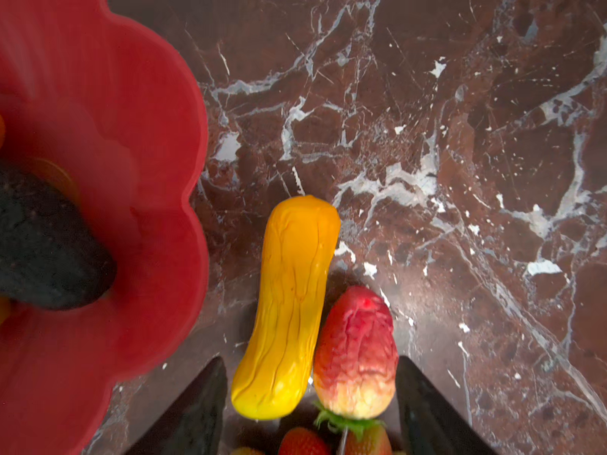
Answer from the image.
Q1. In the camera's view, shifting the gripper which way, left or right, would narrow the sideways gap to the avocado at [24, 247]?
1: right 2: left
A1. 2

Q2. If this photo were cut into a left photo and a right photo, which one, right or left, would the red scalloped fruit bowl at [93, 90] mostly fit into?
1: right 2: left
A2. 2

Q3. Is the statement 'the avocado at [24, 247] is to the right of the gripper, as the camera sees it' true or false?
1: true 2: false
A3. 2

